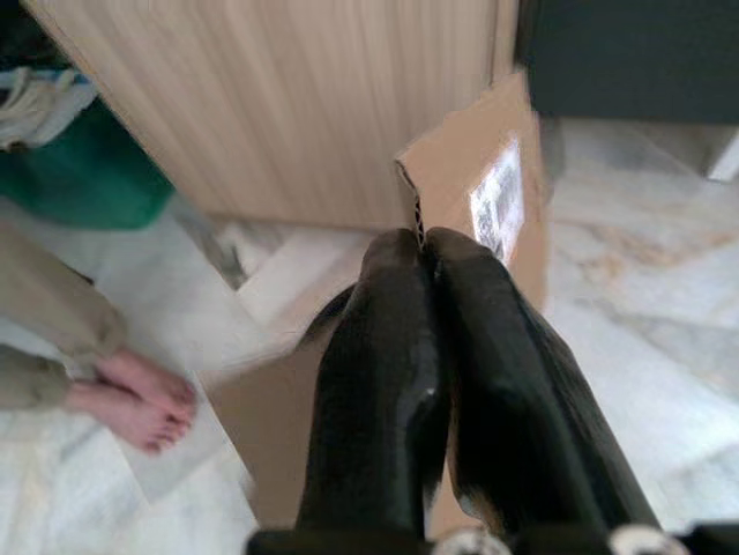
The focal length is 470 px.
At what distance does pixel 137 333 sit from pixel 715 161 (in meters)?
1.141

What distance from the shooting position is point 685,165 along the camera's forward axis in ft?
2.940

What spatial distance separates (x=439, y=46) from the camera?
492 millimetres

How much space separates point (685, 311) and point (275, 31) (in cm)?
75.9

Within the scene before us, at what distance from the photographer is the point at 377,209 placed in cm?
79.4

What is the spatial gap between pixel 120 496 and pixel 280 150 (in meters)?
0.631

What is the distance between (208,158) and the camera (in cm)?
78.0

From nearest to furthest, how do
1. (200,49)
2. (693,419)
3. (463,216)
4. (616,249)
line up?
(463,216)
(200,49)
(693,419)
(616,249)

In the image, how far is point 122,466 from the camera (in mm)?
809

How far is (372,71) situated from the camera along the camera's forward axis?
1.778ft

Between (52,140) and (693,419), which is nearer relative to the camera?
(693,419)

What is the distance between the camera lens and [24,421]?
2.914 feet

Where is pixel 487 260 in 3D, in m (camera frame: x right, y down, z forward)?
(0.019, -0.002, 0.074)

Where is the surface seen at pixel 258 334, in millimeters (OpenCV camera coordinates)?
(-208, 120, 885)

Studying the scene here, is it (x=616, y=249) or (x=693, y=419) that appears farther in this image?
(x=616, y=249)

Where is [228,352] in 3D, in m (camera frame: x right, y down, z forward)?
(-0.263, 0.151, 0.877)

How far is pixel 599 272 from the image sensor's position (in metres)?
0.831

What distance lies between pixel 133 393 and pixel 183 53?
1.857ft

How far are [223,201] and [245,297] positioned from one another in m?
0.190

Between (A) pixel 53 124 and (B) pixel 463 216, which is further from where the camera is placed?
(A) pixel 53 124

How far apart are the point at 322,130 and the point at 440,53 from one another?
0.684 feet

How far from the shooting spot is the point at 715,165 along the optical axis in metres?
0.856

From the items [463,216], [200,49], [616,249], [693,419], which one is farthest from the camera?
[616,249]
